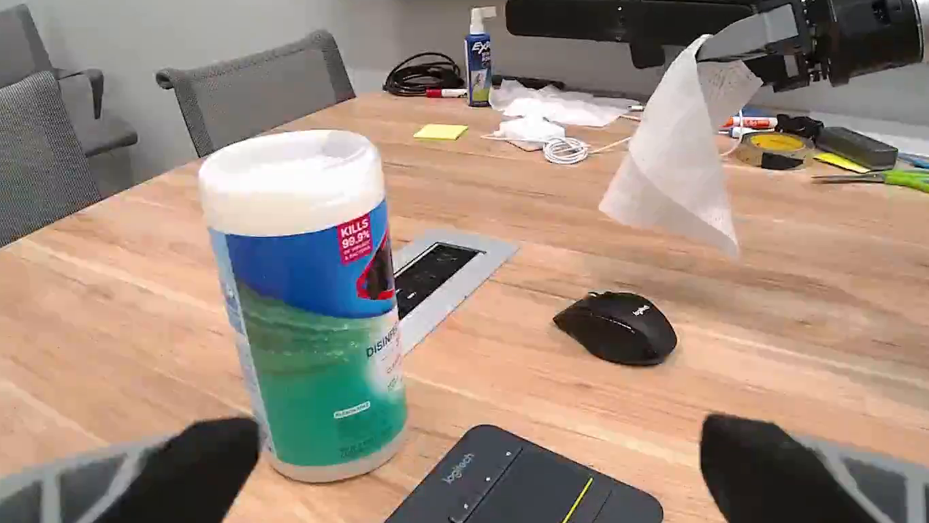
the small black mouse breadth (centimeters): 8.2
